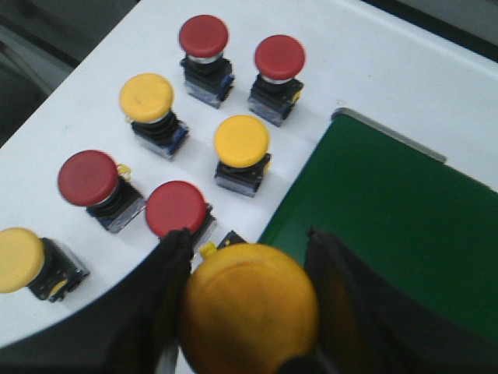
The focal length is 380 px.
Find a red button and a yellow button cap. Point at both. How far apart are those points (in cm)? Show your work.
Red button: at (87, 181), depth ≈ 24.5 cm
Yellow button cap: at (21, 248), depth ≈ 23.0 cm
Gap across the image ≈ 5.2 cm
Depth gap = 24.5 - 23.0 = 1.5 cm
Total distance = √(gap across the image² + depth gap²) = √(5.2² + 1.5²) = 5.4 cm
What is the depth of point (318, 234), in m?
0.119
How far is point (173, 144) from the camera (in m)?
0.316
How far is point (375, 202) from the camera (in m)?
0.247
